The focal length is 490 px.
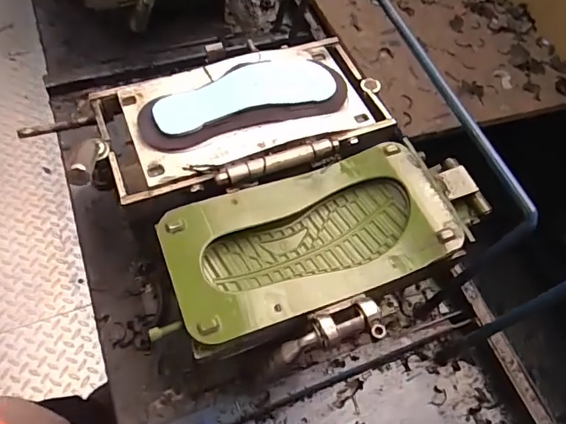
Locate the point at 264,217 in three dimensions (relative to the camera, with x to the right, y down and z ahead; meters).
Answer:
(-0.022, 0.007, 0.581)

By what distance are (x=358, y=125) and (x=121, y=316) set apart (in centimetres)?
41.6

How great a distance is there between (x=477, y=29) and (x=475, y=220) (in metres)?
0.667

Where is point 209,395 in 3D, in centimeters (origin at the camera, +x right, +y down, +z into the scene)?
(-9.3, 23.5, 62.6)

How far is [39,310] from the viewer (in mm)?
1339

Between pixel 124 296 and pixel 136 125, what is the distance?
0.780ft

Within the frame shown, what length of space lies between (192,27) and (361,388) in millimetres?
813

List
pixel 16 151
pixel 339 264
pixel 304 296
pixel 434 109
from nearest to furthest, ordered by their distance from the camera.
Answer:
pixel 304 296 → pixel 339 264 → pixel 434 109 → pixel 16 151

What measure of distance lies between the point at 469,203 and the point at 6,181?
1.426 m

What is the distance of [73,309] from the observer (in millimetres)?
1346

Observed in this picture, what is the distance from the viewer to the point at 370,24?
1.036m

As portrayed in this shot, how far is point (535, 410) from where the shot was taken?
656 mm

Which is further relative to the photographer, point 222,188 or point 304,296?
point 222,188

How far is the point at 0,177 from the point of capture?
5.026ft

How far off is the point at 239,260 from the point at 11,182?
4.064 ft

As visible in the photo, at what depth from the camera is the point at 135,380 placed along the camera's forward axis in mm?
637

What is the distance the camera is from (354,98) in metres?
0.696

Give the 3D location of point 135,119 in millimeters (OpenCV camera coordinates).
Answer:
(-194, -122, 647)

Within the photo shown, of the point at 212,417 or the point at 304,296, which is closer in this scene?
the point at 304,296

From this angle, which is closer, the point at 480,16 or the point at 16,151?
the point at 480,16

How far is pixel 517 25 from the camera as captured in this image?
3.680ft

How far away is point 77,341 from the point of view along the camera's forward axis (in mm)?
1302

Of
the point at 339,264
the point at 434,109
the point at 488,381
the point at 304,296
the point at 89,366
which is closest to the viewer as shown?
the point at 304,296
